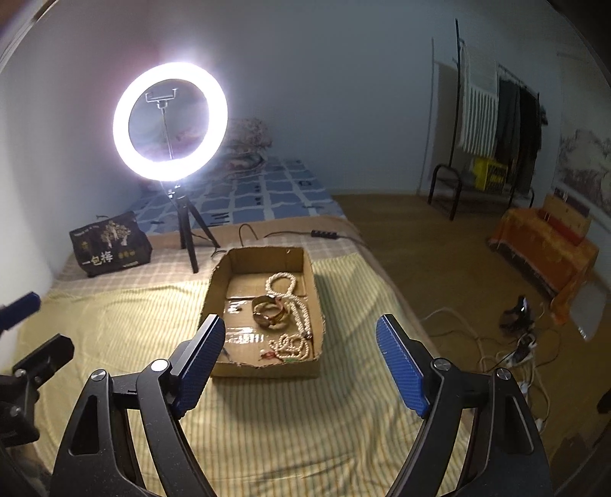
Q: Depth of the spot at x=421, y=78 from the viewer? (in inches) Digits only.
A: 53.4
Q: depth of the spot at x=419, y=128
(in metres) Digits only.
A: 1.621
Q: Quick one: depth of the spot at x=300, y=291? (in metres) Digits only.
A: 0.448
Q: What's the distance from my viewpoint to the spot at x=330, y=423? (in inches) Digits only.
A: 9.6
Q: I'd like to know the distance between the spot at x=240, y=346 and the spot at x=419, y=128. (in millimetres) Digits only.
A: 2095
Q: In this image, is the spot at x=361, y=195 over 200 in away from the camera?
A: nope
